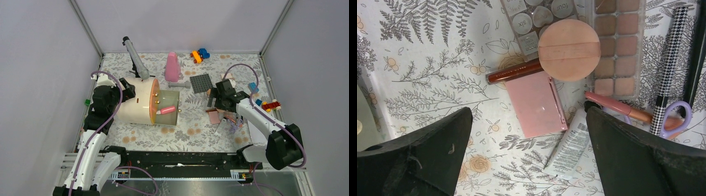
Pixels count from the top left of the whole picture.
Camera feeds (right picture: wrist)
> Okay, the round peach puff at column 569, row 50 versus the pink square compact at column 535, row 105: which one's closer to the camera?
The round peach puff.
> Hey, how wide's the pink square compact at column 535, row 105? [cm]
Approx. 5.3 cm.
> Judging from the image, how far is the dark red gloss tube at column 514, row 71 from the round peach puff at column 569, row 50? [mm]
Approx. 62 mm.
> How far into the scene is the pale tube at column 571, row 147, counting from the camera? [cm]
Approx. 23.1 cm.
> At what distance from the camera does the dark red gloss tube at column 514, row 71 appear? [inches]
Approx. 8.5 in.
